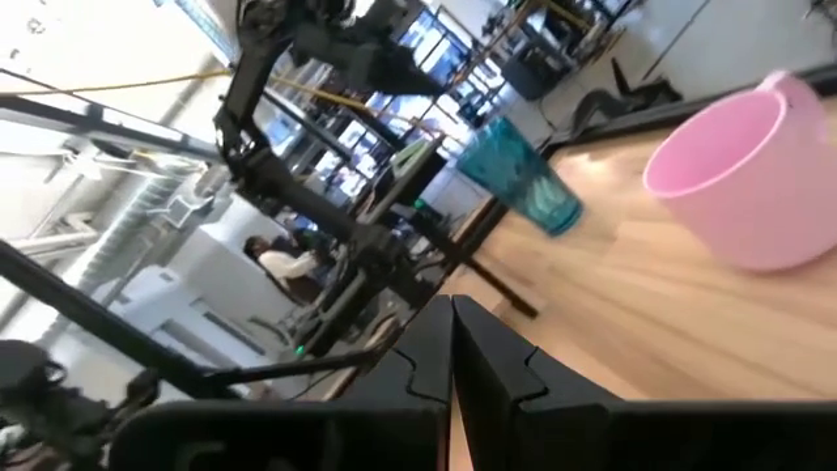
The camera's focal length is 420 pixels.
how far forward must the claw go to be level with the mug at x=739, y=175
The mug at x=739, y=175 is 13.5 cm ahead.
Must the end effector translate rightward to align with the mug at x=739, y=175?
Yes.
